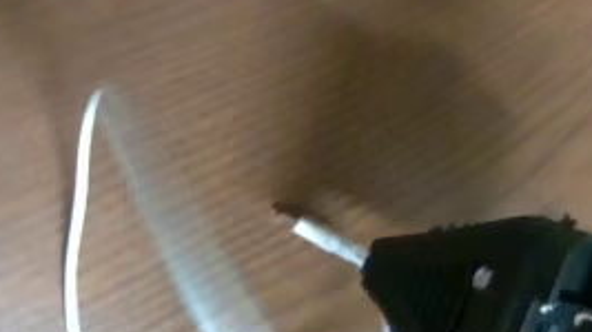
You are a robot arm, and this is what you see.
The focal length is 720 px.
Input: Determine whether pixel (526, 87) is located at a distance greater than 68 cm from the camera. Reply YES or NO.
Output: NO
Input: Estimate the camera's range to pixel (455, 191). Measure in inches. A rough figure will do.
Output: 13
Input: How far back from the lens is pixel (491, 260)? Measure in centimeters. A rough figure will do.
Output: 19
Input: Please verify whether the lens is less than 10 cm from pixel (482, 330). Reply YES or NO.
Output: NO
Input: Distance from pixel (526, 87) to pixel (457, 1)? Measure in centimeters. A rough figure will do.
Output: 6
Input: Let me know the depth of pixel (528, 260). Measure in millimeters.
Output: 184
